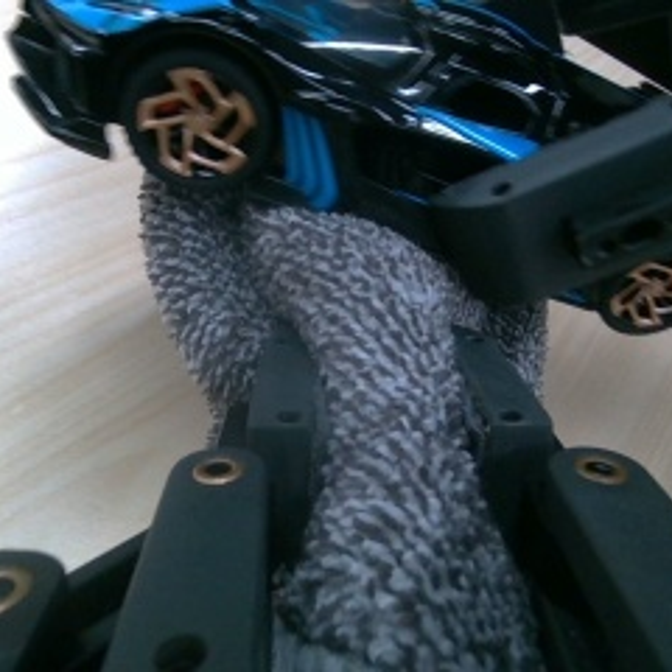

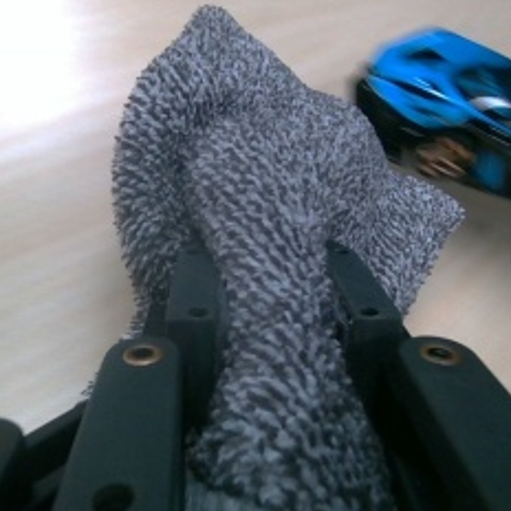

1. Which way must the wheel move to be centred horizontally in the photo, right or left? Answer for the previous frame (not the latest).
Right.
